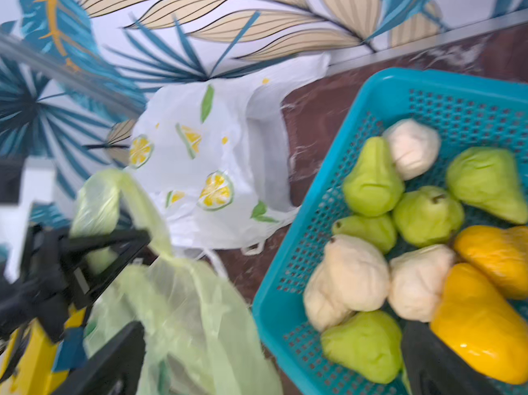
The lateral move that lines the hand up with the teal perforated basket at pixel (522, 125) is 0.253 meters right.
The remaining forward travel before the fingers are even with the teal perforated basket at pixel (522, 125) is 0.213 meters.
